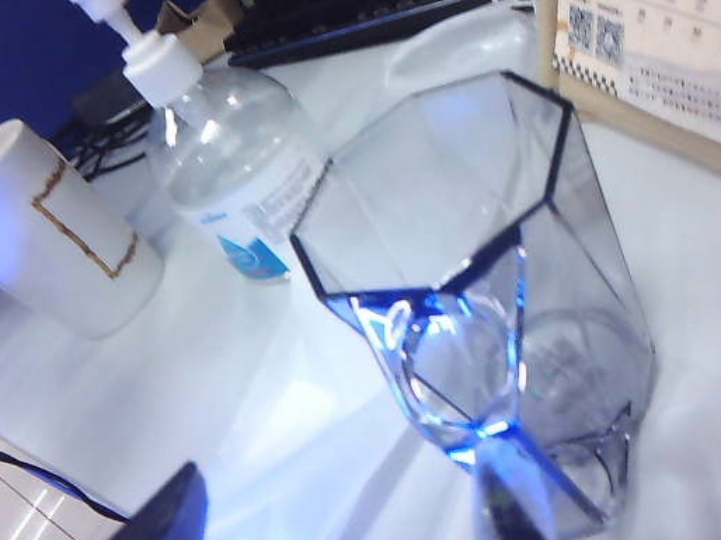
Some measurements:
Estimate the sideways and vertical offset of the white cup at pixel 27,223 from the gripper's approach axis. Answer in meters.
left: 0.192 meters, down: 0.097 meters

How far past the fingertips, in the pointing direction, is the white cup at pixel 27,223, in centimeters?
~22.2 centimeters

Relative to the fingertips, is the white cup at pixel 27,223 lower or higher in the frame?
higher

